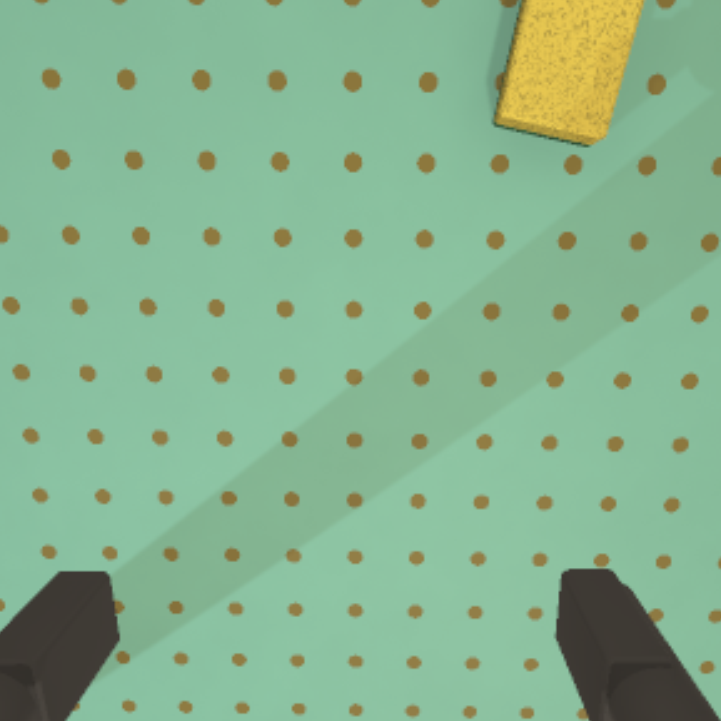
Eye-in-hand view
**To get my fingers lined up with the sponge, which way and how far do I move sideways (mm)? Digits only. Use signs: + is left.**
-99

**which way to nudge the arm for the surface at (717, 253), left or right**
right

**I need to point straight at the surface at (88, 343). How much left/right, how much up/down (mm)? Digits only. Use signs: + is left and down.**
[+173, -3]

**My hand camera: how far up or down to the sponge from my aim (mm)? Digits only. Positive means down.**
-160

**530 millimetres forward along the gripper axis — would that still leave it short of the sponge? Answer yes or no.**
No.

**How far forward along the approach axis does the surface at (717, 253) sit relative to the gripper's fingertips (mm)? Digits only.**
238

